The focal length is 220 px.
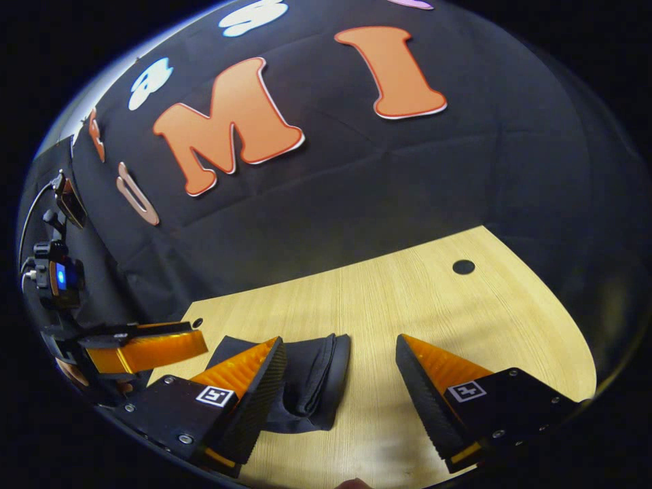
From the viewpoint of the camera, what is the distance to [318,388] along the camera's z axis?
271 mm

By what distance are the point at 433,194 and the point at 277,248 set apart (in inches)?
17.64

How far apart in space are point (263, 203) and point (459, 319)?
523 millimetres

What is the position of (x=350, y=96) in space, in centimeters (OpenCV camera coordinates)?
(4.5, -33.8, 34.2)

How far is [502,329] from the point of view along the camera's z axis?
0.858ft

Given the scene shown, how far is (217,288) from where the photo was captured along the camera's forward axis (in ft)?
2.534

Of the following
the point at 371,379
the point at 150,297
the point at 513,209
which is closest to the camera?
the point at 371,379

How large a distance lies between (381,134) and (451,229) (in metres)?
0.348

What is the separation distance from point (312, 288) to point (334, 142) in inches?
17.35

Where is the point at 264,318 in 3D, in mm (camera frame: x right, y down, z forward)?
(-175, 236, 565)

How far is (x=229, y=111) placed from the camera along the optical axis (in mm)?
359

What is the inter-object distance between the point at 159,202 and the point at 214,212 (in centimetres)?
22.5

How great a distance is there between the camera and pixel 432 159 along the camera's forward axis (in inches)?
16.52

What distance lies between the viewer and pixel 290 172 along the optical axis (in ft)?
1.512

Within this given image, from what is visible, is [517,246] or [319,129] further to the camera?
[517,246]

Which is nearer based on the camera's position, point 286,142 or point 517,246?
point 286,142

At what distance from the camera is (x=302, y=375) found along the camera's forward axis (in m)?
0.312

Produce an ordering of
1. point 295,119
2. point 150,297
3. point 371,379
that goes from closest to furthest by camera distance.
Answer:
point 371,379 → point 295,119 → point 150,297

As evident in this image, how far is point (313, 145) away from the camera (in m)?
0.415

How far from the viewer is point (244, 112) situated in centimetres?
36.4

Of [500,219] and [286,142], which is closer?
[286,142]

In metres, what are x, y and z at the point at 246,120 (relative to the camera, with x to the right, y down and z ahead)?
(-0.172, -0.303, 0.377)

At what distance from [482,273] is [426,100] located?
0.457 metres
